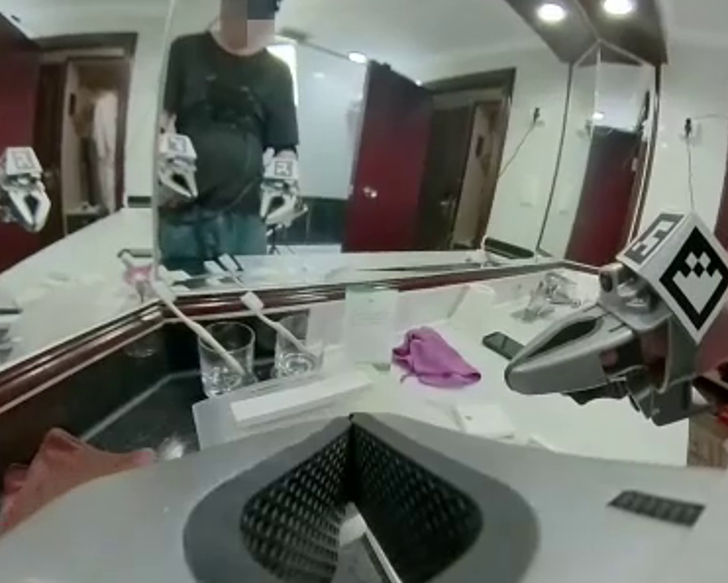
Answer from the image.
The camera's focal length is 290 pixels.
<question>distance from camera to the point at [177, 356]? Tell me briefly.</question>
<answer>Relative to the camera, the point at [177, 356] sits at a depth of 392 mm.</answer>
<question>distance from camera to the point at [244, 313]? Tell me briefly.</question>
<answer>Relative to the camera, the point at [244, 313] sits at a depth of 427 mm.</answer>
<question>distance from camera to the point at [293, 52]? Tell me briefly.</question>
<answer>Relative to the camera, the point at [293, 52] sits at a depth of 1635 mm.</answer>
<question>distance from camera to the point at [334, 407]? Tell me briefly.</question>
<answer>Relative to the camera, the point at [334, 407] sits at a depth of 361 mm.</answer>
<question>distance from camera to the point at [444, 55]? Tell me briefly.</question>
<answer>Relative to the camera, the point at [444, 55] sits at a depth of 1765 mm.</answer>
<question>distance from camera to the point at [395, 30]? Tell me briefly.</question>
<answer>Relative to the camera, the point at [395, 30] sits at a depth of 1505 mm.</answer>
